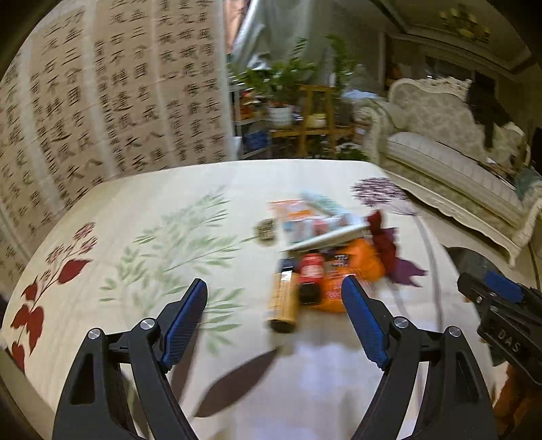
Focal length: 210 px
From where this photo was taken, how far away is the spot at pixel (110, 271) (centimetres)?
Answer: 20.6
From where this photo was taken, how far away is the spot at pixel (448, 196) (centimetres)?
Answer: 109.0
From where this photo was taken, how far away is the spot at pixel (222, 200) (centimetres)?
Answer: 32.0
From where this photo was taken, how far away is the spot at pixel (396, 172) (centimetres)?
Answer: 135.2
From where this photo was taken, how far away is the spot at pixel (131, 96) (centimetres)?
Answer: 57.0
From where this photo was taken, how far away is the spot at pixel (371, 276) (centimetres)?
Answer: 15.8
